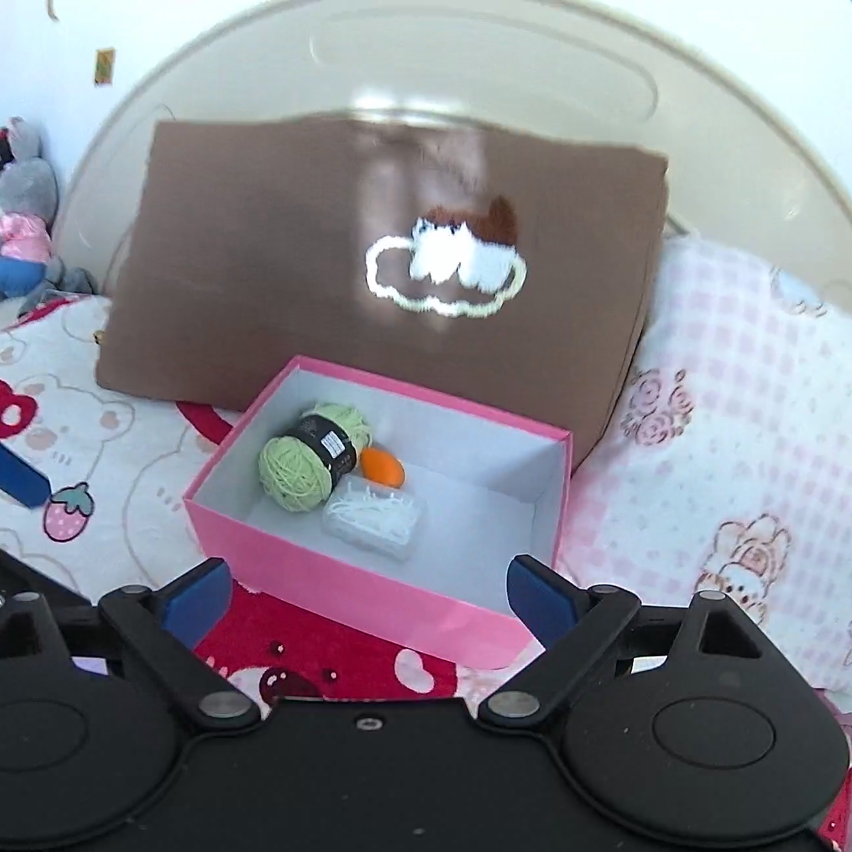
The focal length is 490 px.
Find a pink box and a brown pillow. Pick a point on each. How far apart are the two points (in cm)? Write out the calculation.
Pink box: at (491, 474), depth ≈ 50.5 cm
Brown pillow: at (283, 240), depth ≈ 47.5 cm
Difference in the image plane ≈ 33.0 cm
Depth difference = 50.5 − 47.5 = 3.0 cm
Total distance = √(difference in the image plane² + depth difference²) = √(33.0² + 3.0²) = 33.1 cm
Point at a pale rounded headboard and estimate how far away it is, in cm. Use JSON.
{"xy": [567, 69], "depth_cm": 35.5}
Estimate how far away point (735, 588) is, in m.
0.355
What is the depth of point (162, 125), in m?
0.538
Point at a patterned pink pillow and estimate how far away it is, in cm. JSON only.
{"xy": [742, 468], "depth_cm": 35.4}
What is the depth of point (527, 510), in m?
0.502
